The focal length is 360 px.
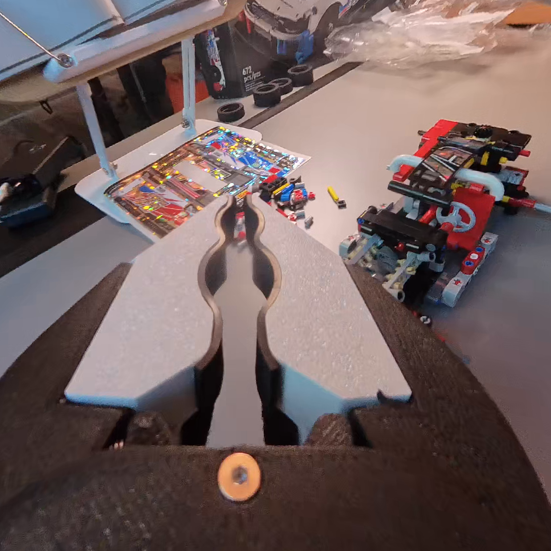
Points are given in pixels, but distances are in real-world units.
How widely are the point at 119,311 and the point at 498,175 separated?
12.79 inches

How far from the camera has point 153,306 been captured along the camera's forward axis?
8.2 cm

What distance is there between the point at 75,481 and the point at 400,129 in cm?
46.7

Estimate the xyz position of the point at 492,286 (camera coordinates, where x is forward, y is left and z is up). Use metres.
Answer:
(0.266, -0.147, -0.004)

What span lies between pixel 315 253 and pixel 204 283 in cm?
3.3

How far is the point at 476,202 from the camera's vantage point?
25.7 cm

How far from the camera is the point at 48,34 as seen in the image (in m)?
0.255

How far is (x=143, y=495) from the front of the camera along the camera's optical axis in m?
0.051

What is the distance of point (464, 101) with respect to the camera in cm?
45.3

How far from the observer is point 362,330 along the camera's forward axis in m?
0.082

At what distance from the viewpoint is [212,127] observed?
50.9cm

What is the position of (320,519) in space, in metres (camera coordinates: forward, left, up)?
(0.051, -0.005, -0.031)

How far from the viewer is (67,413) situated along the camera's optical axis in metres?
0.062

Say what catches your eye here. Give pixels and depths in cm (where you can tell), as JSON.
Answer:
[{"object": "crumpled clear bag", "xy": [430, 26]}, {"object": "white stand", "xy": [93, 124], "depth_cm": 35.7}, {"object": "shiny sticker sheet", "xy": [184, 174], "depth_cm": 41.5}, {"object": "half-built car", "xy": [434, 220]}]
